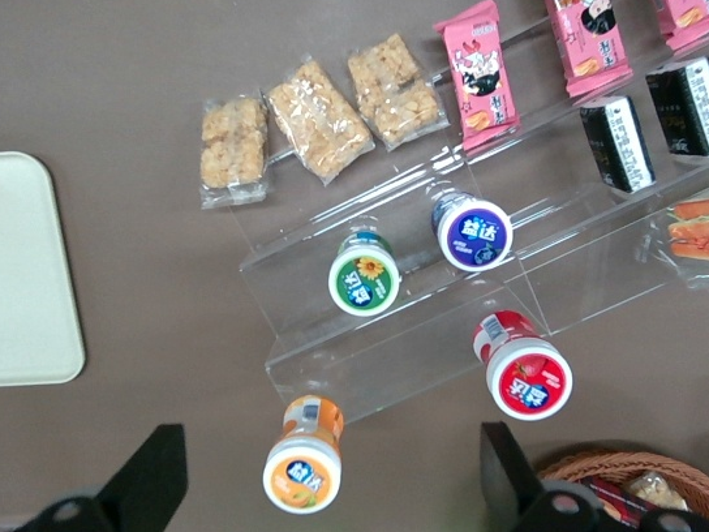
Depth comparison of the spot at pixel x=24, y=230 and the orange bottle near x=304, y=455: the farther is the spot at pixel x=24, y=230.
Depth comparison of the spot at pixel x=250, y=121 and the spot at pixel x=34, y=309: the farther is the spot at pixel x=34, y=309.
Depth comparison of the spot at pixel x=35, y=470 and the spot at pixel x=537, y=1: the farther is the spot at pixel x=35, y=470.
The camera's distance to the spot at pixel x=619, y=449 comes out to 58.9 cm.
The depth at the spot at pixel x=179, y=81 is 52.2 cm.
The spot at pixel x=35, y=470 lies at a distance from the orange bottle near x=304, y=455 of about 47.2 cm.
